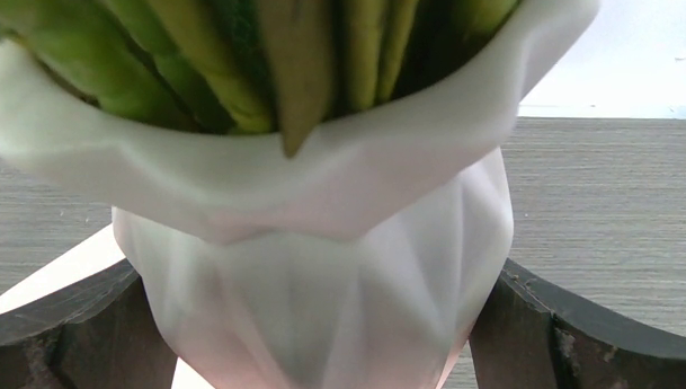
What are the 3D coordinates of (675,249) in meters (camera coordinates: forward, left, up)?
(0.311, -0.211, -0.035)

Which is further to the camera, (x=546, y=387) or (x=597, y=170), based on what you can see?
(x=597, y=170)

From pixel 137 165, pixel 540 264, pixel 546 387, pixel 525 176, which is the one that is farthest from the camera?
pixel 525 176

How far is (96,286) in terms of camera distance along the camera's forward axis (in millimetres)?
101

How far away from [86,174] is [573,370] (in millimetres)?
78

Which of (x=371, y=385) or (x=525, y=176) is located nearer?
(x=371, y=385)

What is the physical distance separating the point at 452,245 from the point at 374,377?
3.0cm

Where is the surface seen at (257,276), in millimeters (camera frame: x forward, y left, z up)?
(75, 13, -13)

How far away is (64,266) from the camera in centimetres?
30.6

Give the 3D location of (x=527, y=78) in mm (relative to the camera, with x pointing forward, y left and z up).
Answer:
(67, -25, 16)

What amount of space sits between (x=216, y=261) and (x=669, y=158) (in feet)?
1.281

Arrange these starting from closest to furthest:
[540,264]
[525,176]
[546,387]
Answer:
[546,387], [540,264], [525,176]

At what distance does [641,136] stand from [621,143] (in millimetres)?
20

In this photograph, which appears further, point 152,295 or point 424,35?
point 152,295

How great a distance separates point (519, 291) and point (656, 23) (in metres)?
0.357

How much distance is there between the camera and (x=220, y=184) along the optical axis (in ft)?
0.200

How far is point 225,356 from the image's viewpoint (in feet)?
0.295

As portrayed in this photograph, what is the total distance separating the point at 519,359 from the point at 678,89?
40.9 cm

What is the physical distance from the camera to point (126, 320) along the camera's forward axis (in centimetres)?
9.9

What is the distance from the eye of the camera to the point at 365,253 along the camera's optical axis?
0.245 feet

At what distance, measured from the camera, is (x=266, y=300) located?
0.077m

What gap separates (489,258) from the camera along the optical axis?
0.095 metres

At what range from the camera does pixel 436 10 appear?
0.204 feet
